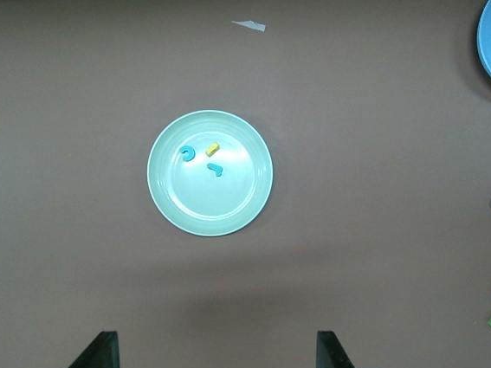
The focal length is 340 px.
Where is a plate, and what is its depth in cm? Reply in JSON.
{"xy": [211, 195], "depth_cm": 54.9}
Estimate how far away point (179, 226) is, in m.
0.54
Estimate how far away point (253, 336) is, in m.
0.57
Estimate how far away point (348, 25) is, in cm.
54.1
